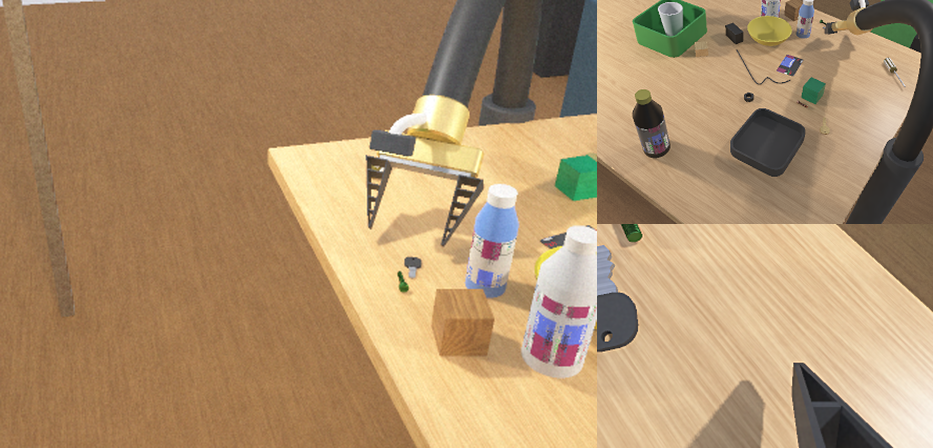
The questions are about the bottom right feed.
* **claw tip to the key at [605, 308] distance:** 1.5in
